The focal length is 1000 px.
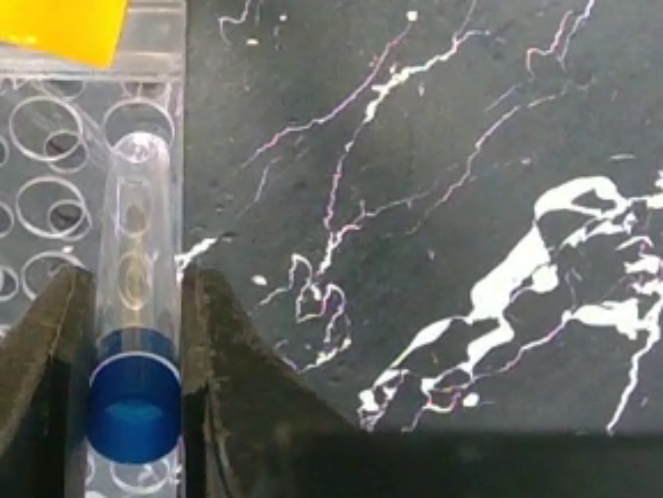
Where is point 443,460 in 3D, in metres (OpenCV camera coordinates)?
(0.004, 0.007, 0.035)

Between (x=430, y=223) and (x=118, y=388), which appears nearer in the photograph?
(x=118, y=388)

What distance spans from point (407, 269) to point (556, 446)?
0.229 meters

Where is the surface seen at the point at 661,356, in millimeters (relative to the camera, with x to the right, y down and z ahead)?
(88, 29, 288)

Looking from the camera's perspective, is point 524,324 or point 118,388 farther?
point 524,324

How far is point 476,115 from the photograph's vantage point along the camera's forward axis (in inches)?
9.52

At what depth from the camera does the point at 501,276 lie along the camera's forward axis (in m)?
0.269

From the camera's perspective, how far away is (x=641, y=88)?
0.795ft

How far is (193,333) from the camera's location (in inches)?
4.39

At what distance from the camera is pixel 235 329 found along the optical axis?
11.4 cm

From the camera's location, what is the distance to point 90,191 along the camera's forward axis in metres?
0.206

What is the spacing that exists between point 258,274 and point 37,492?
17.9 centimetres

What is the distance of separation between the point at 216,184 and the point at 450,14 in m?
0.069

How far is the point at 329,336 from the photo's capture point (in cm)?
27.4

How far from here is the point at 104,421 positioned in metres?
0.122

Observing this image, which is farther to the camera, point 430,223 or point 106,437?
point 430,223

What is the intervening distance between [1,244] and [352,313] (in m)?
0.098

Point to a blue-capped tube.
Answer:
[136, 230]
